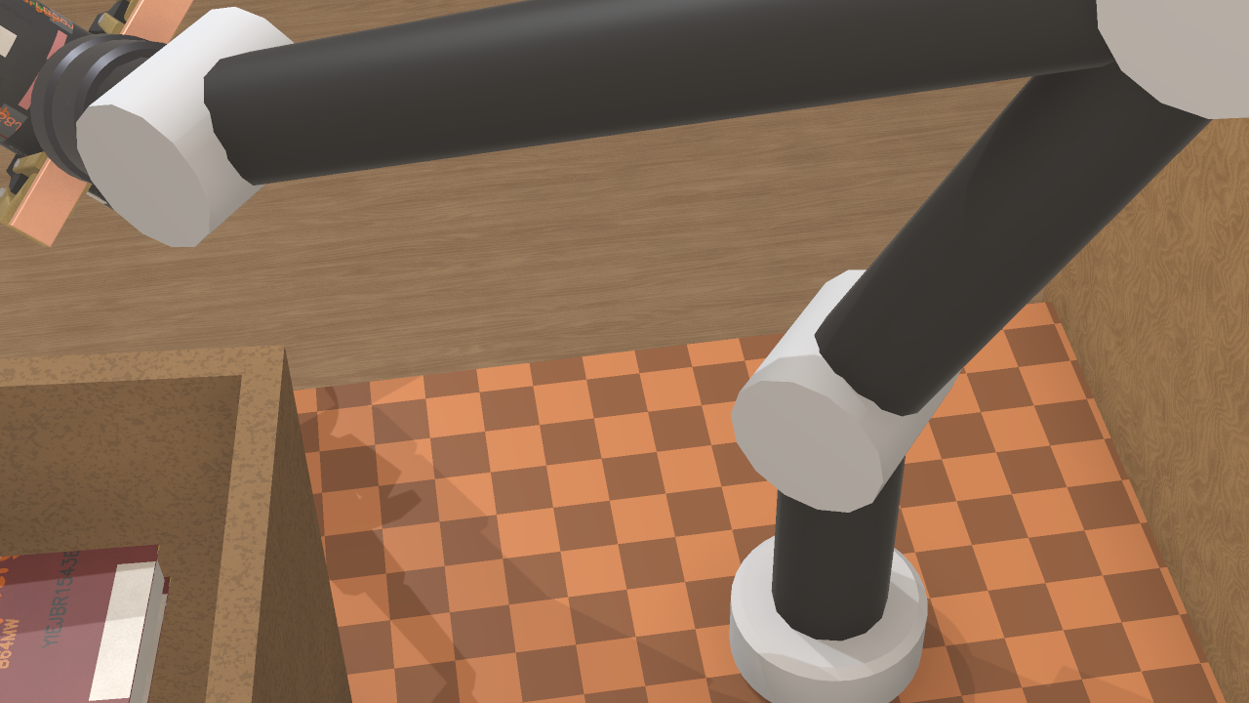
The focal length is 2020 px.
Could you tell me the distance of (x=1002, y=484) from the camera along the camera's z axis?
0.952m

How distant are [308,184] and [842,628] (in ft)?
4.899

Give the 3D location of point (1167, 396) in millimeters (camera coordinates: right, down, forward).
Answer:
(239, 20, 891)

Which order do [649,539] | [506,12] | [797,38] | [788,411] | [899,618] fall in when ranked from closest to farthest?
[797,38], [506,12], [788,411], [899,618], [649,539]

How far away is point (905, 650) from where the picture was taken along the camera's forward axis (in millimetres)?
846

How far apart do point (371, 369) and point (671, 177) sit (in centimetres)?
42.4

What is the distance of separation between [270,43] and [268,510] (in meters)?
0.196

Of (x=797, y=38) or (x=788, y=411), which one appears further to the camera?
(x=788, y=411)

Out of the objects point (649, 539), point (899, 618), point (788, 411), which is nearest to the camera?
point (788, 411)

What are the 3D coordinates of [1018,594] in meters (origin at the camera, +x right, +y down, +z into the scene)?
(0.177, 0.109, 0.907)

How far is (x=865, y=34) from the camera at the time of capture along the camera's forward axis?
0.603m

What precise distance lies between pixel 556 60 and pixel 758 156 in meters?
1.614

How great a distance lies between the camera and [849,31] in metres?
0.604

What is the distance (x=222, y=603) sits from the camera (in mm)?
633

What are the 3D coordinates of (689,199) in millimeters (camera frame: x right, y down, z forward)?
(71, -166, 2208)

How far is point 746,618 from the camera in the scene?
856 millimetres

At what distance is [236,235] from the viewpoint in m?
2.177

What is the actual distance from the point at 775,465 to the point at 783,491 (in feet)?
0.044

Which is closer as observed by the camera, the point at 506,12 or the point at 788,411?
the point at 506,12

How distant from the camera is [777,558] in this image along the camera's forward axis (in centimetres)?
84.0

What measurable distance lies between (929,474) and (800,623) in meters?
0.144

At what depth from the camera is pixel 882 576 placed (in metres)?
0.831
